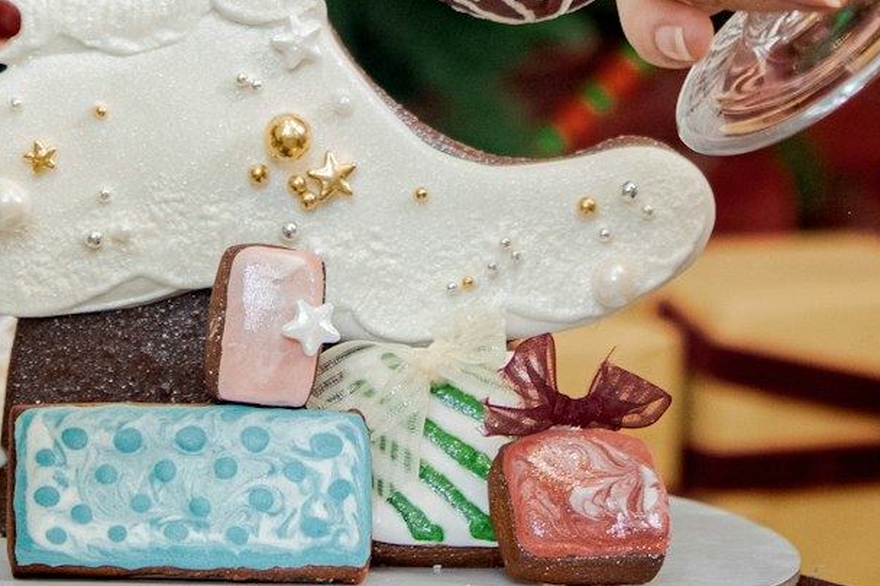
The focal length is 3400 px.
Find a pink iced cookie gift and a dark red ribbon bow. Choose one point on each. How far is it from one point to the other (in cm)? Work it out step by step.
Pink iced cookie gift: pixel (576, 476), depth: about 73.3 cm
Dark red ribbon bow: pixel (570, 411), depth: about 74.6 cm
Difference across the image: about 1.2 cm
Depth difference = 74.6 - 73.3 = 1.3 cm
Distance = sqrt(difference across the image^2 + depth difference^2) = sqrt(1.2^2 + 1.3^2) = 1.8 cm
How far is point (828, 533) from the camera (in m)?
1.14
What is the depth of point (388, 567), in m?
0.75
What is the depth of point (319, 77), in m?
0.80
